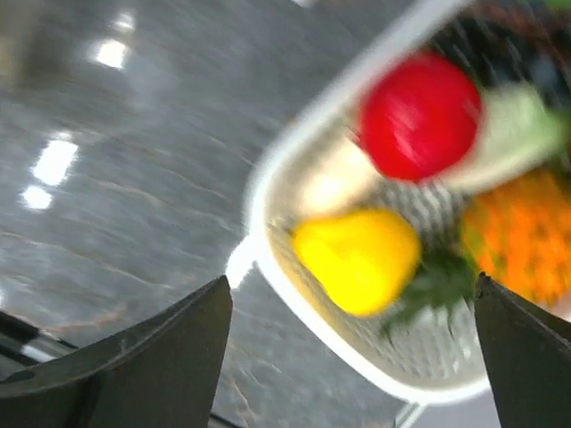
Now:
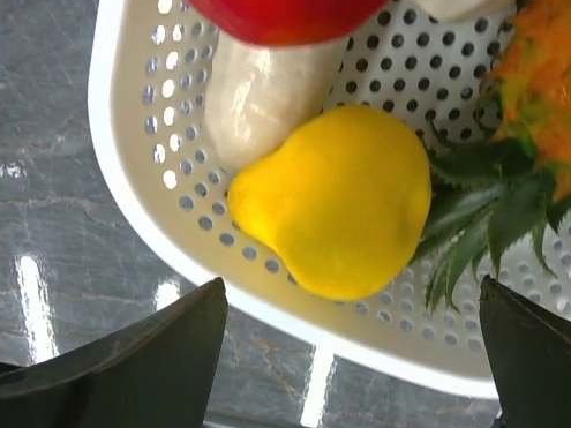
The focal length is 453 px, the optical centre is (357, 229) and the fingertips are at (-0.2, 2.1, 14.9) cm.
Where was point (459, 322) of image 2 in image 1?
[394, 352]
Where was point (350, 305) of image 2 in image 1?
[341, 320]
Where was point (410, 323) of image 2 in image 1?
[369, 343]
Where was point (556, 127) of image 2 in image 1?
[487, 255]
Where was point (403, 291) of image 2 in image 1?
[366, 324]
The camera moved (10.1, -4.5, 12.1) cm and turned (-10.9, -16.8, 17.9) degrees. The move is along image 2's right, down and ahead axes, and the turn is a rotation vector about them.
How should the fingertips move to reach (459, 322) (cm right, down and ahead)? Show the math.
In image 1: (394, 352)
Lens distortion: small
Corrected for the turn = (394, 352) rotated by (10.9, 16.8, -17.9) degrees = (555, 230)
Shift in x = 555 - 459 = 96 px
Pixels from centre = 555 - 357 = 198 px
Depth = (focal length × move right - pixels from centre × move ahead) / shift = (453 × 10.1 - 198 × 12.1) / 96 = (4575.3 - 2395.8) / 96 = 2179.5 / 96 = 22.7 cm
Right of the camera = (x - centre x) × depth / focal length = (459 - 357) × 22.7 / 453 = 5.1 cm
Down from the camera = (y - centre y) × depth / focal length = (322 - 229) × 22.7 / 453 = 4.7 cm
From the fingertips = (right, down, depth) - fingertips = (5.1, 4.7, 22.7) - (-0.2, 2.1, 14.9) = (5.3, 2.6, 7.8) cm
If I closed now, would that point be between the fingertips? no
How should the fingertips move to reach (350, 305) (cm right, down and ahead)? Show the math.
In image 1: (341, 320)
Lens distortion: small
Corrected for the turn = (341, 320) rotated by (10.9, 16.8, -17.9) degrees = (490, 215)
Shift in x = 490 - 350 = 140 px
Pixels from centre = 490 - 357 = 133 px
Depth = (focal length × move right - pixels from centre × move ahead) / shift = (453 × 10.1 - 133 × 12.1) / 140 = (4575.3 - 1609.3) / 140 = 2966 / 140 = 21.2 cm
Right of the camera = (x - centre x) × depth / focal length = (350 - 357) × 21.2 / 453 = -0.3 cm
Down from the camera = (y - centre y) × depth / focal length = (305 - 229) × 21.2 / 453 = 3.6 cm
From the fingertips = (right, down, depth) - fingertips = (-0.3, 3.6, 21.2) - (-0.2, 2.1, 14.9) = (-0.1, 1.5, 6.3) cm
If I closed now, would that point be between the fingertips? no
